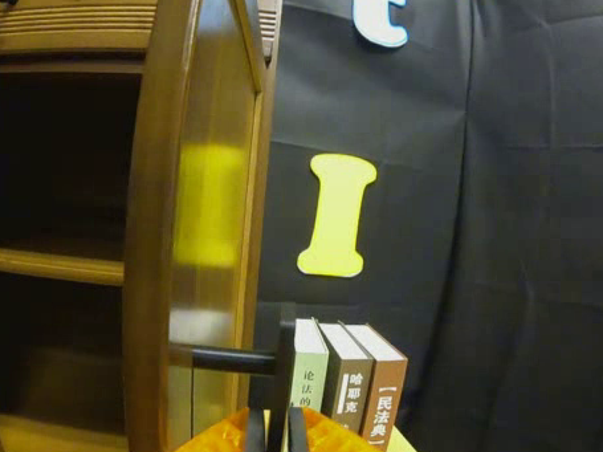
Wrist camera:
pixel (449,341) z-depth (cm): 106.8
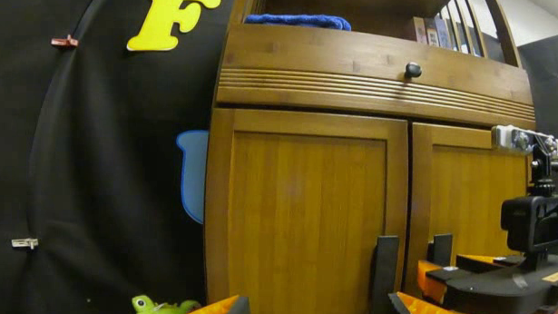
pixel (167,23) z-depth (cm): 86.5
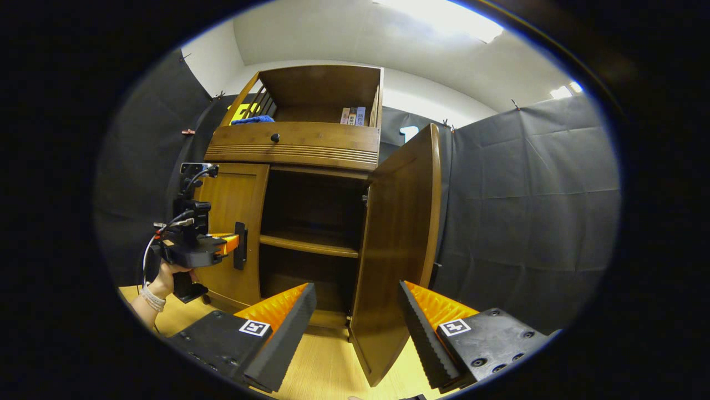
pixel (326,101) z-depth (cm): 84.1
